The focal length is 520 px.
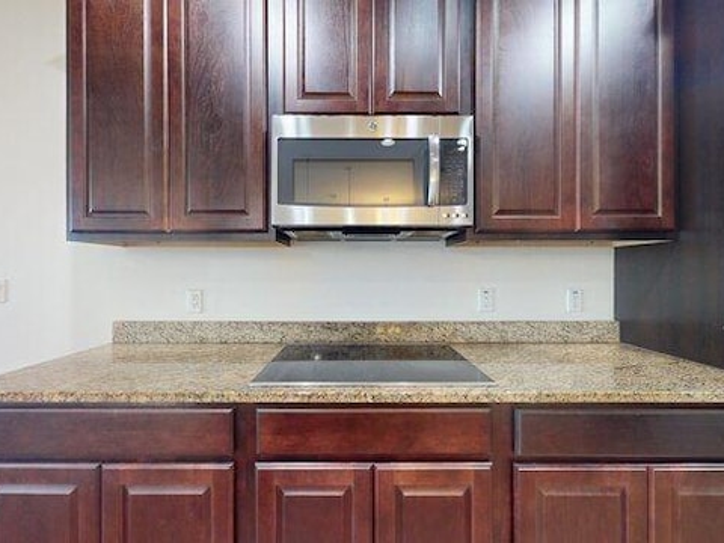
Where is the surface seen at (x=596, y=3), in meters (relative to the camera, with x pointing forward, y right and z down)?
(1.77, 0.79, -0.91)

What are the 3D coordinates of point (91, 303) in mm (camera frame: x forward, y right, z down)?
(2205, -1165, 140)

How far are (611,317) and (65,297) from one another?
2340 millimetres

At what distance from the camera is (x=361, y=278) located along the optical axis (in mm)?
2182

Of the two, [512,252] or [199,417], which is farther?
[512,252]

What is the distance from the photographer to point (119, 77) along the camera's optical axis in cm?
175

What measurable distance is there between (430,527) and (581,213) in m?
1.12

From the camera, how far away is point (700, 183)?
1.65 meters

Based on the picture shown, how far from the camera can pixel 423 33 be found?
1.76m

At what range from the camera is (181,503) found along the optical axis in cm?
136

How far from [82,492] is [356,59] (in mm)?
1548

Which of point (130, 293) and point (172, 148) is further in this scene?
point (130, 293)

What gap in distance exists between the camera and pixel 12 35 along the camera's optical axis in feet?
7.37

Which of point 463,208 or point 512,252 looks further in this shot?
point 512,252

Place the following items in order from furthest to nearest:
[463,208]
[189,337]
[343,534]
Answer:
[189,337] → [463,208] → [343,534]

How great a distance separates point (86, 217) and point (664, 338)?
6.76 feet

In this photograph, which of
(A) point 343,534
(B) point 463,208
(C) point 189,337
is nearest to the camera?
(A) point 343,534

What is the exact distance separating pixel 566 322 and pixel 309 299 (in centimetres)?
108

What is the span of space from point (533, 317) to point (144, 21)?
6.05 feet

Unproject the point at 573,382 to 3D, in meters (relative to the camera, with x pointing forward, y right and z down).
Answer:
(1.45, 0.59, 0.31)

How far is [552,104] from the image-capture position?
1768mm

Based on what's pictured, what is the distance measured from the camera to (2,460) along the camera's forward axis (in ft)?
4.46

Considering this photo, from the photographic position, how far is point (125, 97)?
175cm
